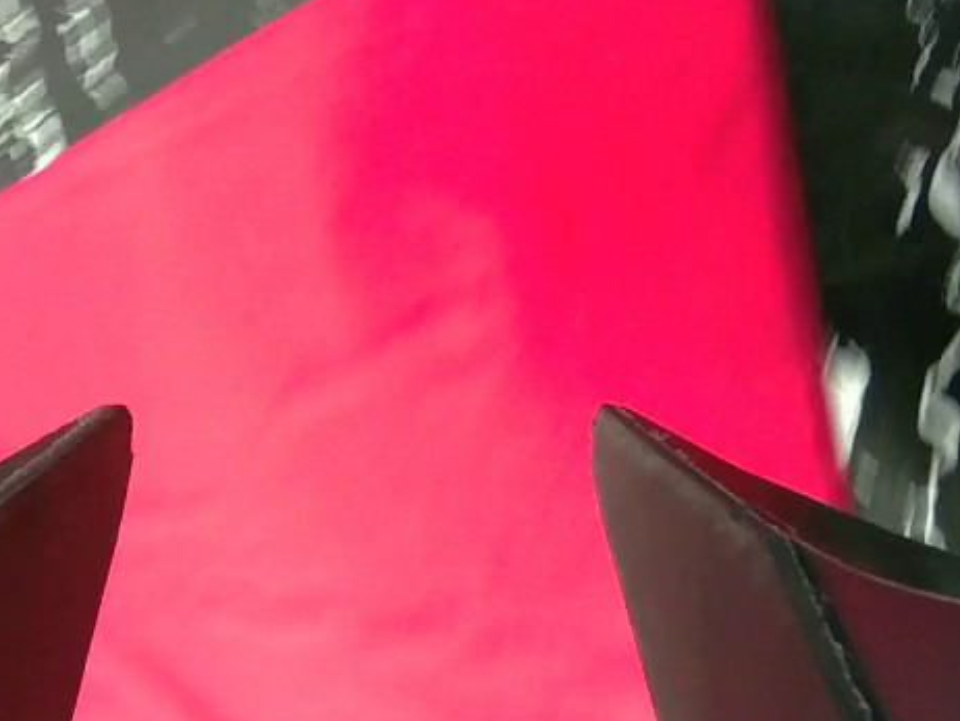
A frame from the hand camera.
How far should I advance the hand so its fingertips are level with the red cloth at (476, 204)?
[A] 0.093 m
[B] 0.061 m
[B] 0.061 m
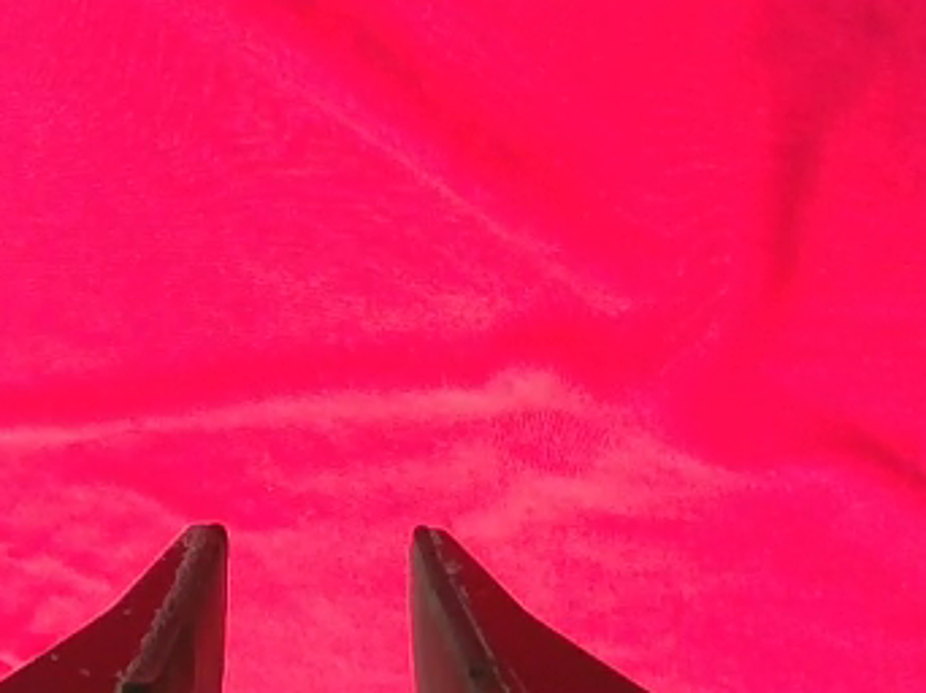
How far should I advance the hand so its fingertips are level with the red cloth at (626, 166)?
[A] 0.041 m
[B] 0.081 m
[B] 0.081 m
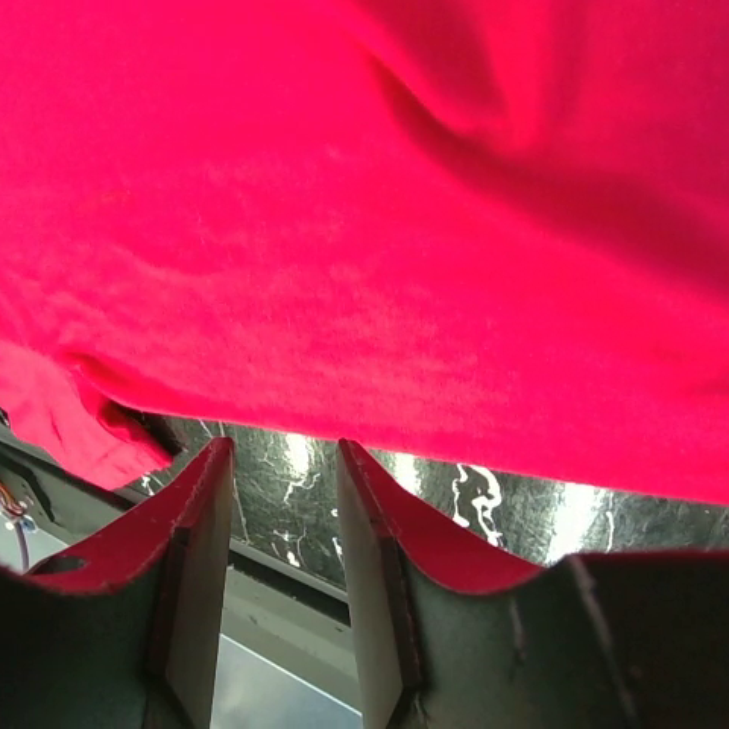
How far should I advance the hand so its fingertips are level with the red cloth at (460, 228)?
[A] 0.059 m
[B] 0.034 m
[A] 0.059 m
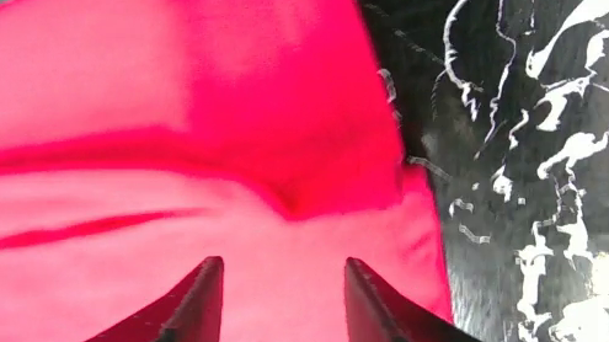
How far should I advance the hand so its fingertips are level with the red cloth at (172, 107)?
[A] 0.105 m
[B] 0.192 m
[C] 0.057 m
[C] 0.057 m
